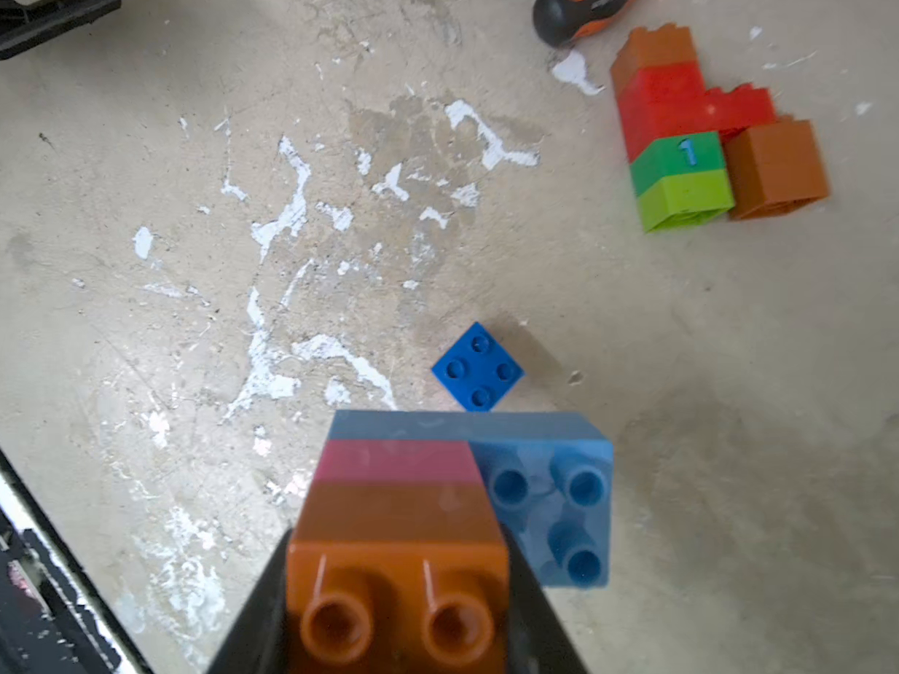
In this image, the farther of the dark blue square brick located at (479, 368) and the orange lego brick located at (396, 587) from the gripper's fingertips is the dark blue square brick.
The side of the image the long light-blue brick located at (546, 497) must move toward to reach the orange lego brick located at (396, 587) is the left.
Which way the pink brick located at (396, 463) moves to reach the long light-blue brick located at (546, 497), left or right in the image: right.
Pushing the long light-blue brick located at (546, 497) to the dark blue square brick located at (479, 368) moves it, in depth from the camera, farther
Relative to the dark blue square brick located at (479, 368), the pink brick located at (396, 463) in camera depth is closer.
